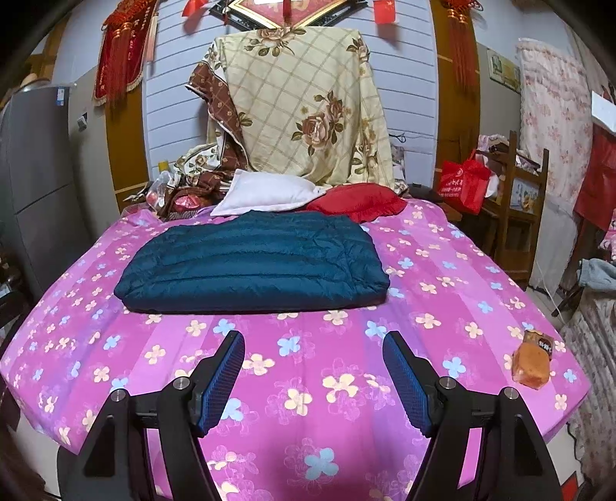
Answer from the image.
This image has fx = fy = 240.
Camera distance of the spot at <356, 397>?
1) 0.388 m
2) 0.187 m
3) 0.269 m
3)
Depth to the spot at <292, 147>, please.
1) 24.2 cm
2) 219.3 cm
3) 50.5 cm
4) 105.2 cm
4)
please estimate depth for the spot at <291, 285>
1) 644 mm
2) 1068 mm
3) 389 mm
3)
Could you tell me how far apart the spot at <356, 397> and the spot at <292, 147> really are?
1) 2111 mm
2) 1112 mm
2)
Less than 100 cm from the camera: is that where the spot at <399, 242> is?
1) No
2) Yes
2)
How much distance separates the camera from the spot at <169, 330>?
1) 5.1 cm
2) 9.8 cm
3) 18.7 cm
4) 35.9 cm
4)
